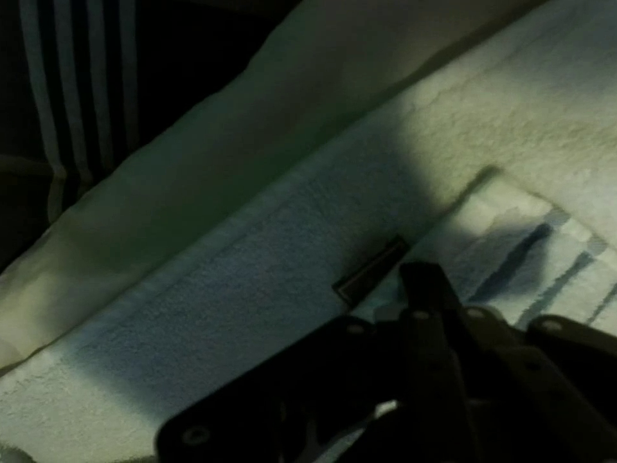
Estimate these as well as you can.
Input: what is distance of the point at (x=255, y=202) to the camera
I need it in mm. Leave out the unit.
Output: 168
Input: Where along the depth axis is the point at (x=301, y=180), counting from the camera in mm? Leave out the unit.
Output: 166
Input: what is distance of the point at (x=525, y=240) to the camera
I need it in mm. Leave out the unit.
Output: 176
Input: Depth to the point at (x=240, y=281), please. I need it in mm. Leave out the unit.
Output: 183
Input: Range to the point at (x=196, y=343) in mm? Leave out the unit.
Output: 194
